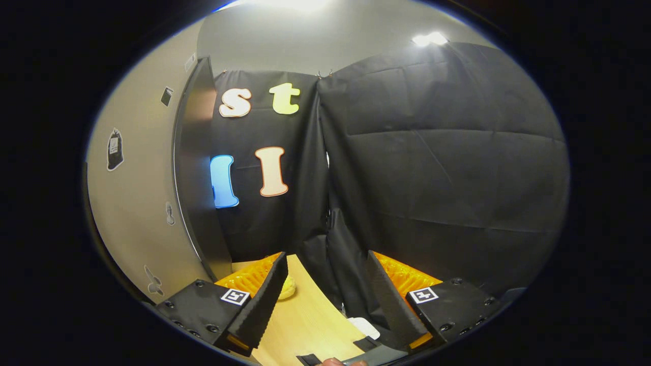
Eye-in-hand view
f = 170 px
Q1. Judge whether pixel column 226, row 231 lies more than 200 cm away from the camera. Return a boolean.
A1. false

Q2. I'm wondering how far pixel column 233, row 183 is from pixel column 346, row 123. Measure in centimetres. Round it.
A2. Close to 66 cm.

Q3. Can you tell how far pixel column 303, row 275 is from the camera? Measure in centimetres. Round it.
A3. Somewhere near 65 cm.

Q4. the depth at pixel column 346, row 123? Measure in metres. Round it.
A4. 0.74 m.

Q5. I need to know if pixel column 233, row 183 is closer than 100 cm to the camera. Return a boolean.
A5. true

